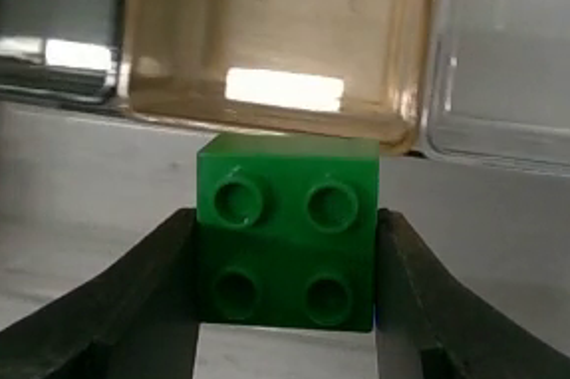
Question: teleop here, will the green lego at column 288, row 205 fit between the pads at 3 in open? Answer yes or no.
Answer: Yes

